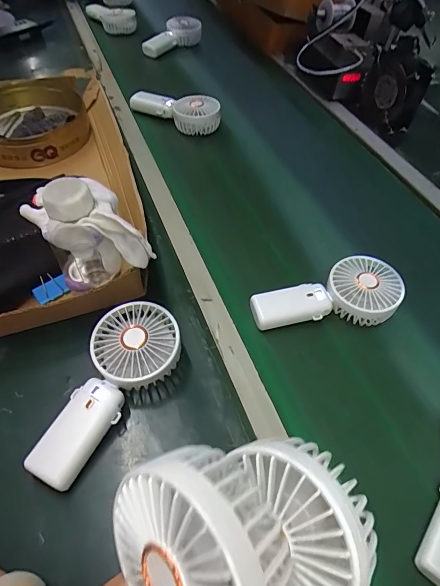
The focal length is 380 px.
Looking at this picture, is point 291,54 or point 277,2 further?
point 277,2

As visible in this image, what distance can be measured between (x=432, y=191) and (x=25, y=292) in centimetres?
62.3

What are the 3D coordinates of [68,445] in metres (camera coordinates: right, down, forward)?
(-0.132, 0.134, 0.334)

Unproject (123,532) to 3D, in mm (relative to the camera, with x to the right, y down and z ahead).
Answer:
(-49, 121, 192)

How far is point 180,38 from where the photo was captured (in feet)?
3.08

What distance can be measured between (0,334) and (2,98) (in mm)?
445

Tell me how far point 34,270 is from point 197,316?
0.19m

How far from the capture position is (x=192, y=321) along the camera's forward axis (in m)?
0.45

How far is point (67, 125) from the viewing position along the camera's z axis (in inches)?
23.39

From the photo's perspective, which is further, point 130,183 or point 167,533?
point 130,183

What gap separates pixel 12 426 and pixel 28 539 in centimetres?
10.0

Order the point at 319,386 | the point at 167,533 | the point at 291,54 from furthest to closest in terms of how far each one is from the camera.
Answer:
the point at 291,54 > the point at 319,386 > the point at 167,533

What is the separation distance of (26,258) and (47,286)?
0.04 meters

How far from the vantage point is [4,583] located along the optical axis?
0.842 feet

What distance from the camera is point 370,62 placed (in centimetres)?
78.7

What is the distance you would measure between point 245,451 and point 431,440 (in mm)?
306

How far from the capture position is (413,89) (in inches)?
27.95

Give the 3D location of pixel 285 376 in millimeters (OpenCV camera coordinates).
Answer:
(79, 100, 459)

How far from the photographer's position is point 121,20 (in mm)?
907

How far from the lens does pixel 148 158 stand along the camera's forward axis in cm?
69.2

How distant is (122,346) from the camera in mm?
375

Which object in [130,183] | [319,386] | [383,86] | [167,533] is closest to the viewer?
[167,533]

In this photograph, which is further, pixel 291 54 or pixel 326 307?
pixel 291 54
